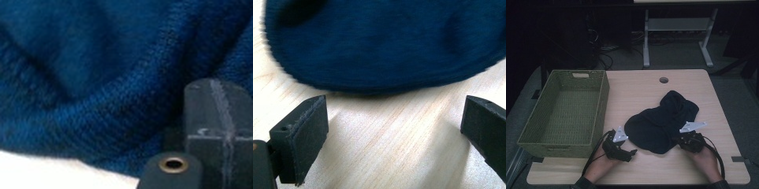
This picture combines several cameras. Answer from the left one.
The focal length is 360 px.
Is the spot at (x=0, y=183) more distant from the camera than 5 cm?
Yes
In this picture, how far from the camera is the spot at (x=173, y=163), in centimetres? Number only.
7.2
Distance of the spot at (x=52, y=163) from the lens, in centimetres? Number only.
10.1
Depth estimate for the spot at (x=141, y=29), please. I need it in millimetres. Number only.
114
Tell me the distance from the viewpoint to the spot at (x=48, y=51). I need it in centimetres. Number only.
11.0
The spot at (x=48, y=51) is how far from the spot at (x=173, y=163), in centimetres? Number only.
5.7
